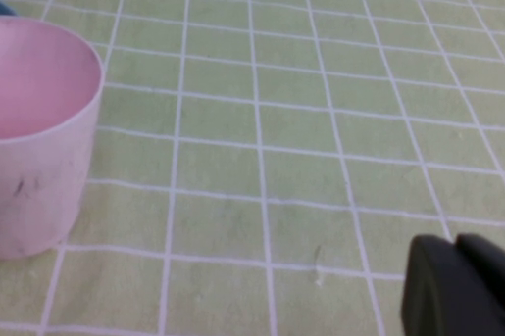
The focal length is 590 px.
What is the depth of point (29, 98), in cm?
27.5
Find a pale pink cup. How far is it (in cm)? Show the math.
Position in the image: (3, 90)
Edges: (2, 17), (2, 258)
Size in the image = 258 - 17 = 241 px
True size ≈ 10.4 cm
Distance from the camera = focal length · true size / size in the image = 590 · 10.4 / 241 = 25.5 cm
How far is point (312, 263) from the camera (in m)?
0.291
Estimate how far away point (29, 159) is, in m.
0.213
